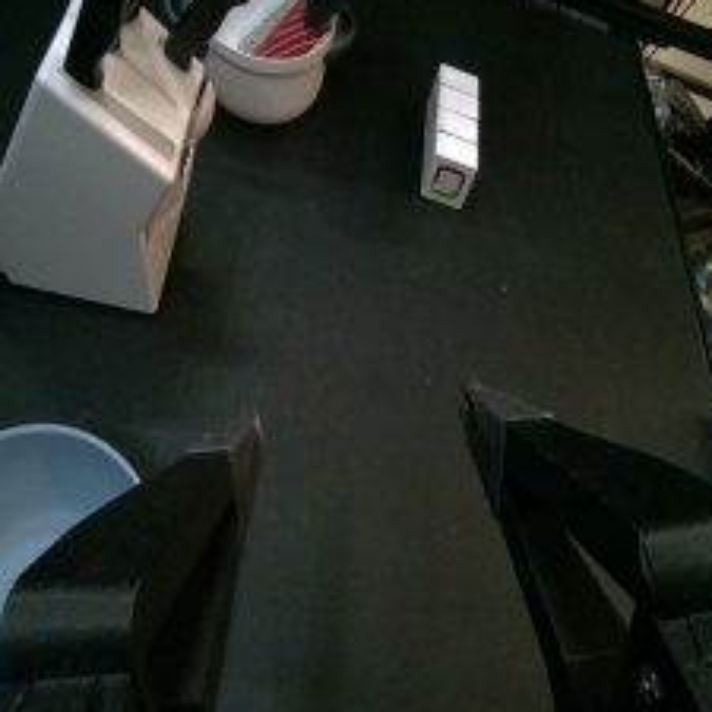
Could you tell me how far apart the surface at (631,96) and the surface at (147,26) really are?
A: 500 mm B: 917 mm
A
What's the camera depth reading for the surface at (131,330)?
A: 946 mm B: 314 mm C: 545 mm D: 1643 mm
B
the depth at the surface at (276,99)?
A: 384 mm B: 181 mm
A
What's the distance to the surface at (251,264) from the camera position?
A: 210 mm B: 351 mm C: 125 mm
B
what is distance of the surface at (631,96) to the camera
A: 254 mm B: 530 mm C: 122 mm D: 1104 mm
B
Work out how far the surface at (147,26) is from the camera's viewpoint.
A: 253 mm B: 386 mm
A
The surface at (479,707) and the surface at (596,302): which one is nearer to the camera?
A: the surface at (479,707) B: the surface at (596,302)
A
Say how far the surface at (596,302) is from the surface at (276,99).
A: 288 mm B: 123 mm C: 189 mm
A
